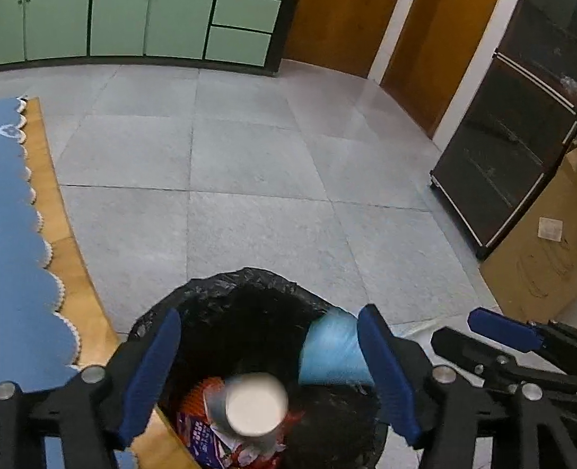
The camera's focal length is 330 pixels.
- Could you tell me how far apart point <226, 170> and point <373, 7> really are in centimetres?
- Around 203cm.
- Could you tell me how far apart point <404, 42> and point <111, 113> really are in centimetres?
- Around 220cm.
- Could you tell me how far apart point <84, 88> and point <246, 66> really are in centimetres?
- Around 97cm.
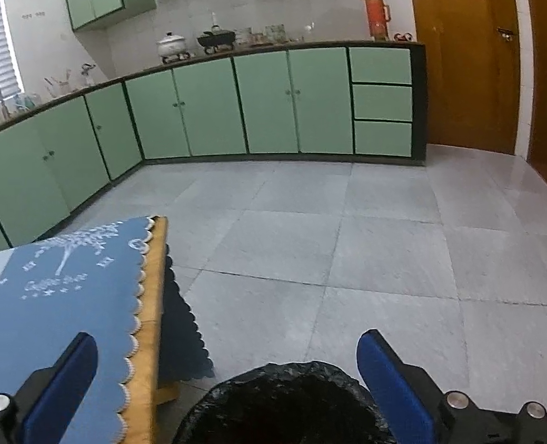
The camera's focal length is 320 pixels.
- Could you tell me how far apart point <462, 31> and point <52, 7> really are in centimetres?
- Around 323cm.
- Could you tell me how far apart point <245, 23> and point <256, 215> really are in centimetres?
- Around 164cm.
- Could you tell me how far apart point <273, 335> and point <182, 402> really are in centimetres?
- Around 34cm.
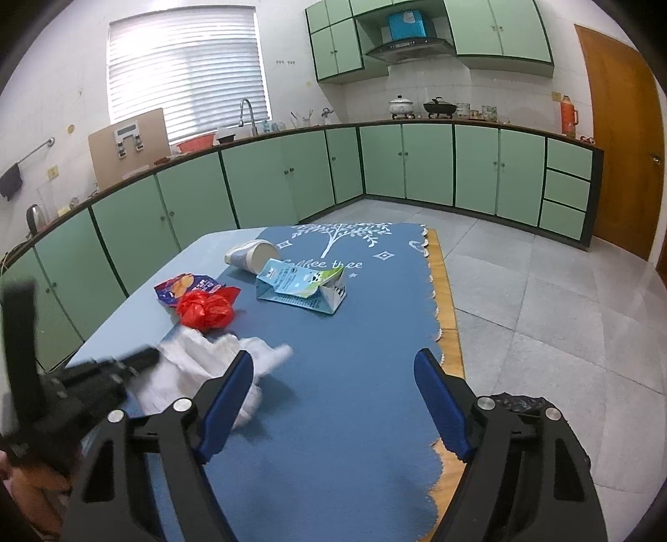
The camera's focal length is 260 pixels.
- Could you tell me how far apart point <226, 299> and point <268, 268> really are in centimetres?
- Around 7cm.
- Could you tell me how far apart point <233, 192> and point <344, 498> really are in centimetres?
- Around 169cm.
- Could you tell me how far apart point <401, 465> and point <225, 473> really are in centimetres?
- Around 13cm.
